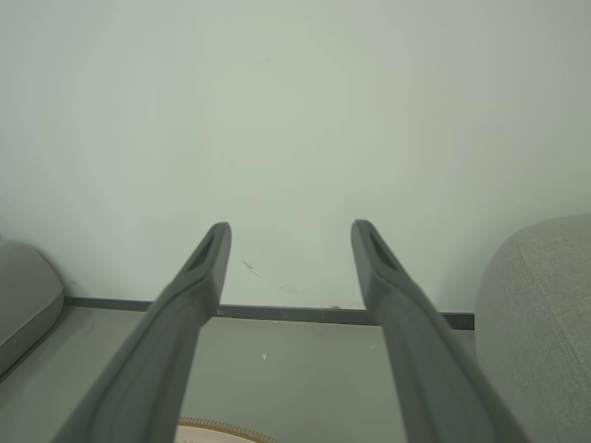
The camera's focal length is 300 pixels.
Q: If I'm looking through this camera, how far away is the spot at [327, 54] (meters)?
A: 0.451 m
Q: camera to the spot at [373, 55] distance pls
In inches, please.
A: 17.1 in
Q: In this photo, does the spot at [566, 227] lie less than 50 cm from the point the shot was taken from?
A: Yep
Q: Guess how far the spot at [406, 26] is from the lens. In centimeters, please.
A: 40.8 cm
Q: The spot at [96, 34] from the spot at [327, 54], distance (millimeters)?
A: 426 mm
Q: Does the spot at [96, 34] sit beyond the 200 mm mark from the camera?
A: Yep
